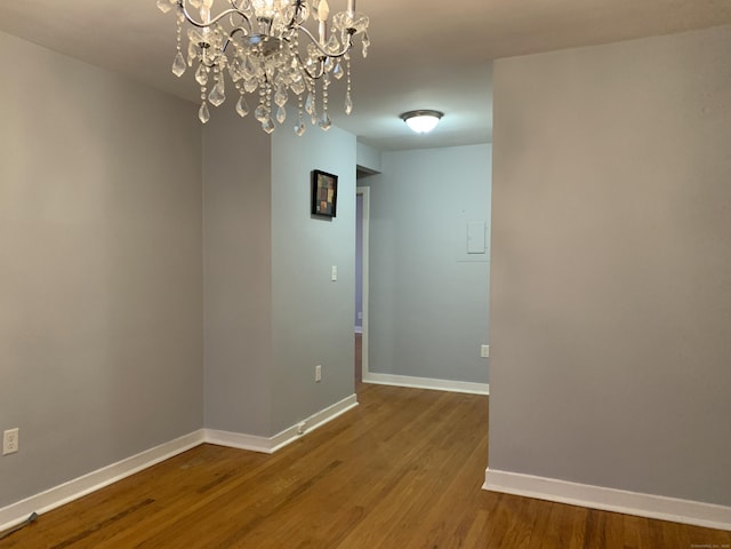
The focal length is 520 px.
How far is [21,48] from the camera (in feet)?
8.21

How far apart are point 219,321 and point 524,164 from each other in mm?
2219

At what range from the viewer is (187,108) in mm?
3459

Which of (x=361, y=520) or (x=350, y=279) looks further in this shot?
(x=350, y=279)

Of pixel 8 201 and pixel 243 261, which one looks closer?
pixel 8 201

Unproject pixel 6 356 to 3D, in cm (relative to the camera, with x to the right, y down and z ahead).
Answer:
(-169, 38, 246)

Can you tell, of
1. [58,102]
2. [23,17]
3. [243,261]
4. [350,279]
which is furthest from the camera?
[350,279]

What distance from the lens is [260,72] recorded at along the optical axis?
1707 millimetres

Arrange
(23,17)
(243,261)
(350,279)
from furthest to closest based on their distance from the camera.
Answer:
(350,279)
(243,261)
(23,17)

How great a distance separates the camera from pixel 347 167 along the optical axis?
4.37m

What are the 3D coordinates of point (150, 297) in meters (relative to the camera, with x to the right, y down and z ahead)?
(-1.32, 0.14, 3.22)

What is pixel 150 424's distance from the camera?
127 inches

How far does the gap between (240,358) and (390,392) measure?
6.16 feet

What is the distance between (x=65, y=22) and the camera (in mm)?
2316

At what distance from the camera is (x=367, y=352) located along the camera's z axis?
5426 millimetres

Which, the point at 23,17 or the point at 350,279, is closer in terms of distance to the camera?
the point at 23,17

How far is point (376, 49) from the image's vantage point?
8.50 ft

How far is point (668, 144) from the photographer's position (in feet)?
8.29

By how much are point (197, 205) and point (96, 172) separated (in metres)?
0.77

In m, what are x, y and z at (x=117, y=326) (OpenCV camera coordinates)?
(-1.43, 0.30, 3.01)

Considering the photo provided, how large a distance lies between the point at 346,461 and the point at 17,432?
1.79 meters

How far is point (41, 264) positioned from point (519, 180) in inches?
98.1

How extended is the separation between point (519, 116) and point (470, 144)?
6.93 feet
